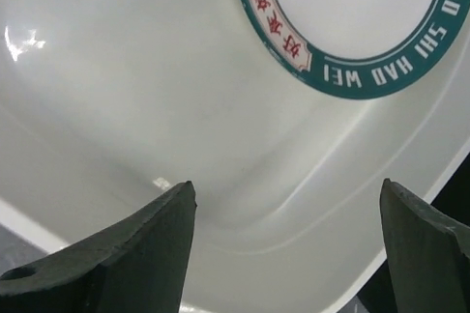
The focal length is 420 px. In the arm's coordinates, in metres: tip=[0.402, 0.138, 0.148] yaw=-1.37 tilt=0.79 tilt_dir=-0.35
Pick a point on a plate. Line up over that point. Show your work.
Plate: pixel (83, 82)
Going straight down, the gripper lands at: (189, 126)
Offset right in the image ≈ -0.057 m
Offset up in the image ≈ 0.031 m
Image right, in the arm's axes = (cos(yaw), sin(yaw)) = (cos(-1.37), sin(-1.37)) = (0.199, -0.980)
Image up, in the arm's axes = (-sin(yaw), cos(yaw)) = (0.980, 0.199)
Move = offset right · image right + offset up · image up = -0.057 · (0.199, -0.980) + 0.031 · (0.980, 0.199) = (0.019, 0.062) m
Target = tip + move = (0.402, 0.138) + (0.019, 0.062) = (0.421, 0.200) m
Distance to move = √(0.019² + 0.062²) = 0.065 m
Already lined up (within 0.02 m)? 0.065 ≥ 0.02, so no
